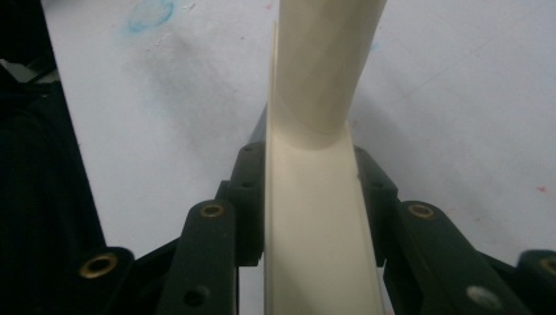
Q: For this image, determine the depth of point x=317, y=92.
A) 7.9 cm
B) 2.3 cm
C) 4.3 cm
A: A
Q: What's nearer the camera in this picture, point x=83, y=100 or point x=177, y=141?
A) point x=83, y=100
B) point x=177, y=141
A: B
Q: Which of point x=57, y=34 or point x=312, y=49 is the shorter distance from the camera?
A) point x=312, y=49
B) point x=57, y=34
A: A
